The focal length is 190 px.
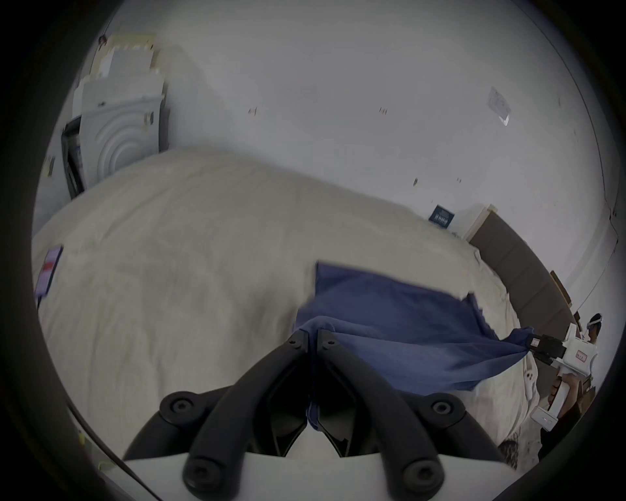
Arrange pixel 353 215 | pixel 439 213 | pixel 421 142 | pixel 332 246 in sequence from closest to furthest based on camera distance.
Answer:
pixel 332 246
pixel 353 215
pixel 421 142
pixel 439 213

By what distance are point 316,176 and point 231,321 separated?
88.8 centimetres

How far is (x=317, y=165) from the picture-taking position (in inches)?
36.49

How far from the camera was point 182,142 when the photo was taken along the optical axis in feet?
2.813

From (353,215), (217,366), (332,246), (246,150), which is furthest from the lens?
(246,150)

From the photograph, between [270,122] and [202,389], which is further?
[270,122]

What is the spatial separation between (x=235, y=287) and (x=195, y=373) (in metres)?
0.165

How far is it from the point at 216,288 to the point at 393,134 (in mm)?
1004

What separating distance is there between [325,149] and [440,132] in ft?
2.166

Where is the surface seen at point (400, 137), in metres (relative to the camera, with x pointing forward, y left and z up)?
(0.775, -0.454, 0.590)

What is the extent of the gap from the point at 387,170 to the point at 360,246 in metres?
0.629

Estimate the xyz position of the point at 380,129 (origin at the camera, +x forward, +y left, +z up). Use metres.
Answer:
(0.769, -0.337, 0.615)

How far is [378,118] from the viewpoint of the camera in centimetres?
73.2

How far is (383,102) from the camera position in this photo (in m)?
0.672

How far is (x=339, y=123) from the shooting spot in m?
0.775

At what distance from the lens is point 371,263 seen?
48.1cm

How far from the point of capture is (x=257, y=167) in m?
0.780

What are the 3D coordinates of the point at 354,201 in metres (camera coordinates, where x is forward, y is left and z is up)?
(0.792, -0.181, 0.220)

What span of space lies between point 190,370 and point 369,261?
0.463m

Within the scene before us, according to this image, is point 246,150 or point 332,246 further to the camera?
point 246,150

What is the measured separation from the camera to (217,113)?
760mm

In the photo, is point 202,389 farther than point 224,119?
No

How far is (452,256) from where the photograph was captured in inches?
27.32
